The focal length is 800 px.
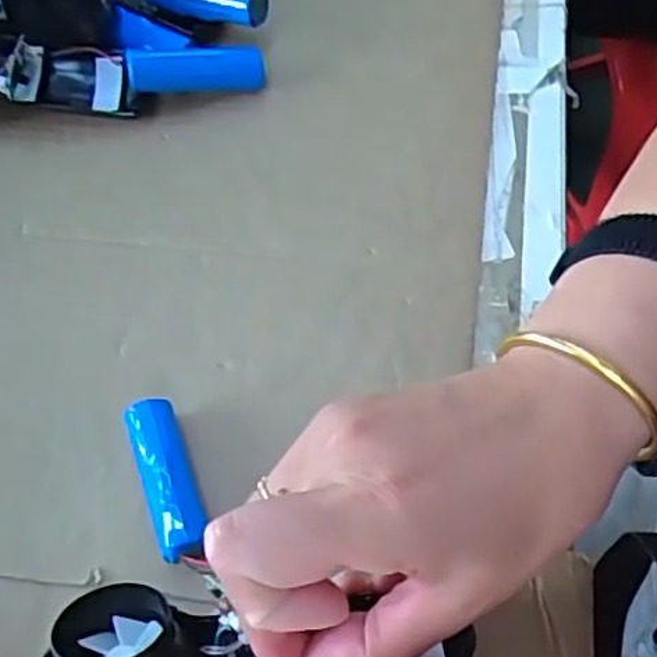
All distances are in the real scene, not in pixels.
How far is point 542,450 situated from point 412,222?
210 mm

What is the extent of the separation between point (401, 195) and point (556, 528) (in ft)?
0.78

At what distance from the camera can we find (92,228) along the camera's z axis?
0.44m

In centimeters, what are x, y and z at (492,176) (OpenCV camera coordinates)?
(8.9, -8.2, 43.2)

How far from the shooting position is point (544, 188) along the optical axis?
16.64 inches

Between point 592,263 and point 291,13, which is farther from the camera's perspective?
point 291,13

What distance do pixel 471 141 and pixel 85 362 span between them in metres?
0.23

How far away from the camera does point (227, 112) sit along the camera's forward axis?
469 millimetres

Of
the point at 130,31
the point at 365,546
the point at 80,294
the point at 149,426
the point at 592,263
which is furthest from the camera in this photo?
the point at 130,31

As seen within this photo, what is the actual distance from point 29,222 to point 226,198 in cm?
10.4

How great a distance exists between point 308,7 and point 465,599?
0.39m

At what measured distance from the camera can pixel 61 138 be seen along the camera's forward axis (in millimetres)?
471

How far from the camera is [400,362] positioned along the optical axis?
1.264ft

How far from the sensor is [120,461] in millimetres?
369

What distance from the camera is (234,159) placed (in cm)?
45.2

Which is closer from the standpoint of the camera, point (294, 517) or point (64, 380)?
point (294, 517)

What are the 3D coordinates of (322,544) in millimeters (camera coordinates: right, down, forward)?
(-2, 56, 203)

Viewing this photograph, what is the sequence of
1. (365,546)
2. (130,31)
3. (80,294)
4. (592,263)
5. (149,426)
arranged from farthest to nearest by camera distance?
(130,31)
(80,294)
(149,426)
(592,263)
(365,546)

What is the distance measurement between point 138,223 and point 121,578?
0.613ft

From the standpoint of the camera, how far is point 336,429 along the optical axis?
0.762 feet

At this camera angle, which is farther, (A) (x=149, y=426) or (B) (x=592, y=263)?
(A) (x=149, y=426)

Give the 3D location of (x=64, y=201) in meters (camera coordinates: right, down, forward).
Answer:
(-0.140, -0.067, 0.445)

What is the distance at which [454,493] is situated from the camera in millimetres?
211
